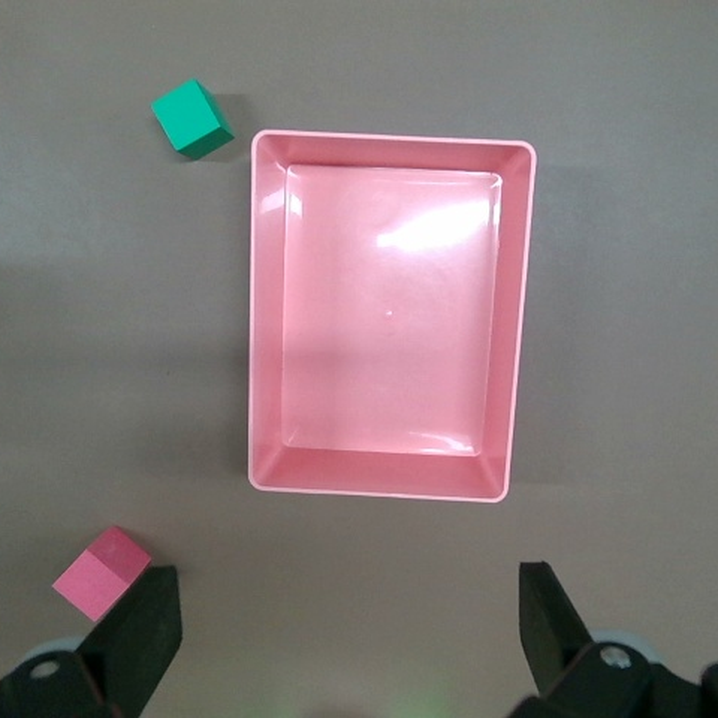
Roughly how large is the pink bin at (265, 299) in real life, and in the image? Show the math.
Physical span ≈ 32.3 cm
Opposite edges: (378, 496), (394, 138)
Span in pixels = √((394 − 378)² + (496 − 138)²) = 358 px
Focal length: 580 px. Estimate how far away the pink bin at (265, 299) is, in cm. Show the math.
Depth = focal length × physical span / span in pixels = 580 × 32.3 / 358 = 52.3 cm
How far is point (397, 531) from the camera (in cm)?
64.6
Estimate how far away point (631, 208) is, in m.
0.58
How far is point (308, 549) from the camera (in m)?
0.65
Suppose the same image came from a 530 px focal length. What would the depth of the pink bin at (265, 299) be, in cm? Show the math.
Depth = focal length × physical span / span in pixels = 530 × 32.3 / 358 = 47.8 cm
